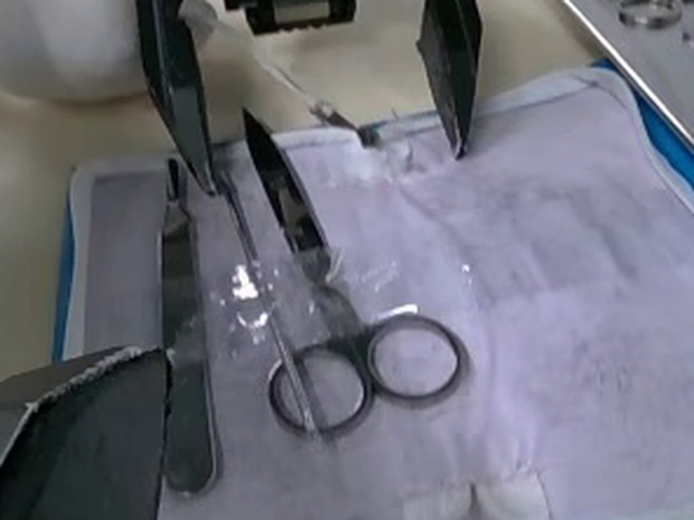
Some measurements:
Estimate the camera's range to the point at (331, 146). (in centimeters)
Around 28.4 cm.
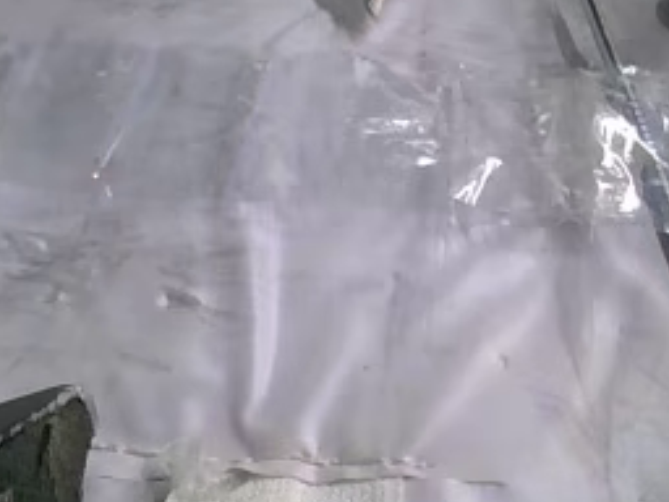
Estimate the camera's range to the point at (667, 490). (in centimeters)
Around 9.9 cm.
